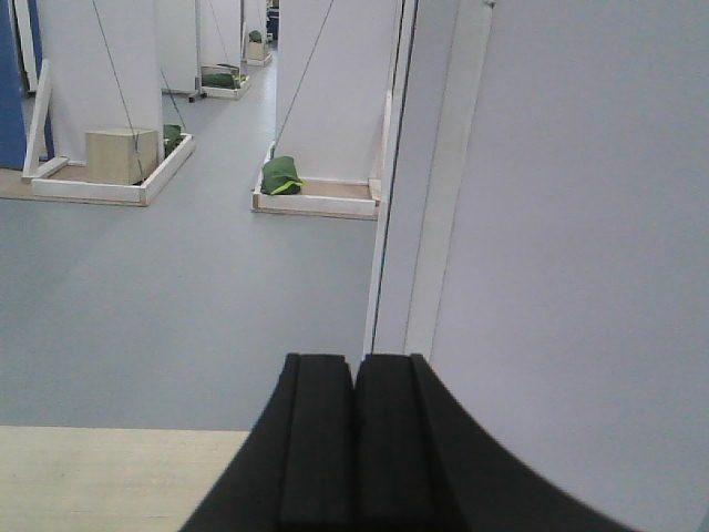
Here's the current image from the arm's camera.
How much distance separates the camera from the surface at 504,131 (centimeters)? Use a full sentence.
The estimated depth of the surface at 504,131 from the camera is 47.5 centimeters.
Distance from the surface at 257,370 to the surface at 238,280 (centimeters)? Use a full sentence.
Taking depth into account, the surface at 238,280 and the surface at 257,370 are 58.0 centimeters apart.
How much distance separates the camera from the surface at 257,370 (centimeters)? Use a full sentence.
Seen from the camera, the surface at 257,370 lies at a depth of 164.3 centimeters.
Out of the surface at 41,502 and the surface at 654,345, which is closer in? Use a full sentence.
Out of the surface at 41,502 and the surface at 654,345, closest to the camera is the surface at 654,345.
